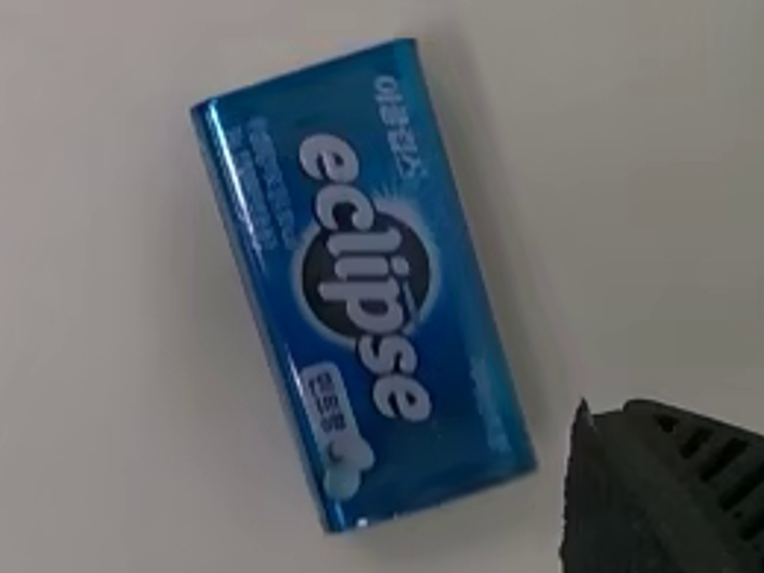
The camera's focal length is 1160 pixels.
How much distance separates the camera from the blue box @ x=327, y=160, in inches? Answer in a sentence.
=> From the viewpoint of this photo, the blue box @ x=327, y=160 is 7.3 inches away.
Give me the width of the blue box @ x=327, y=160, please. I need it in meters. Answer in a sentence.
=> Edge to edge, the blue box @ x=327, y=160 spans 0.036 meters.
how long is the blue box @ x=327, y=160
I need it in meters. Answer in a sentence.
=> The overall length of the blue box @ x=327, y=160 works out to 0.073 meters.
